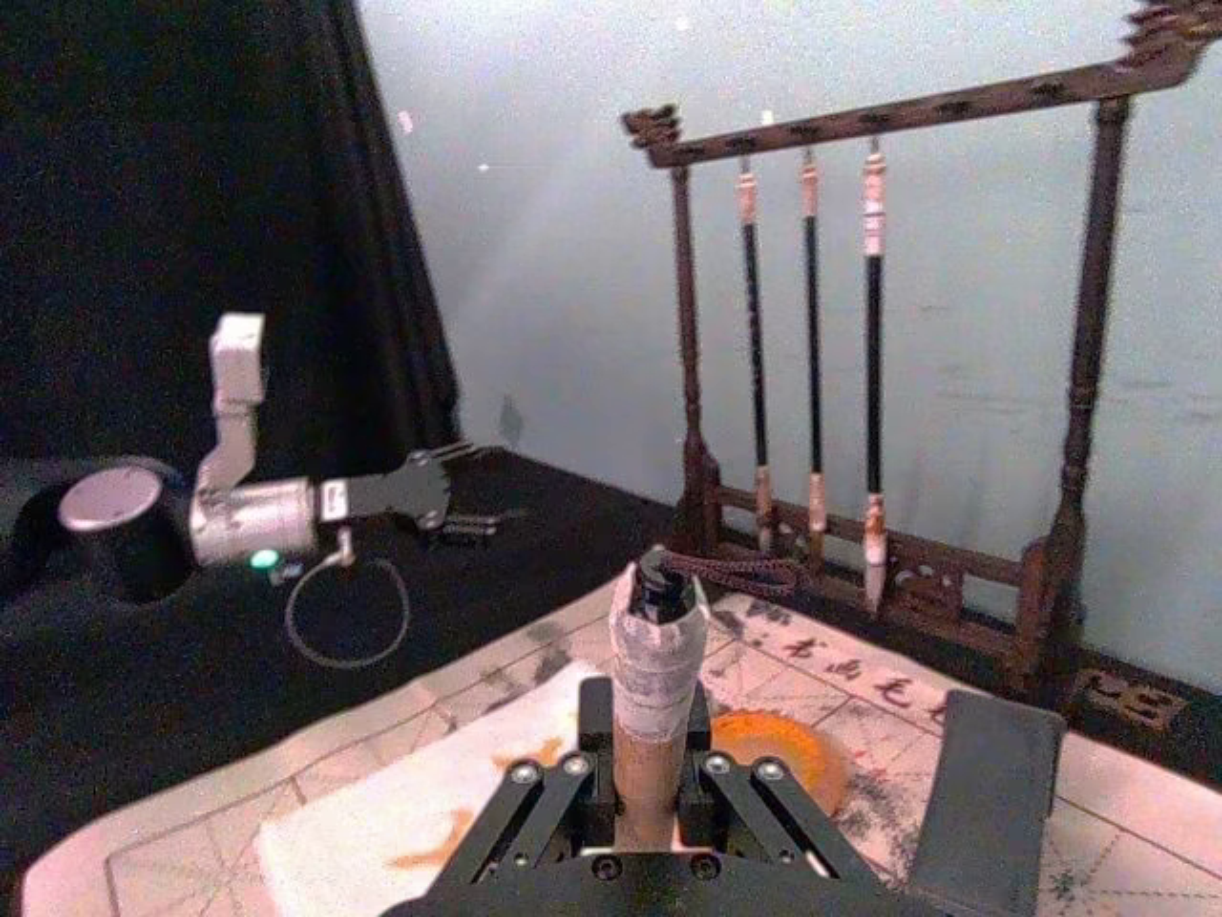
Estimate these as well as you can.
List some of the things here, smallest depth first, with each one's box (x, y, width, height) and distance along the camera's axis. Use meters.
1. orange round dish: [712, 711, 138, 103]; 0.404 m
2. black curtain: [0, 0, 458, 478]; 0.925 m

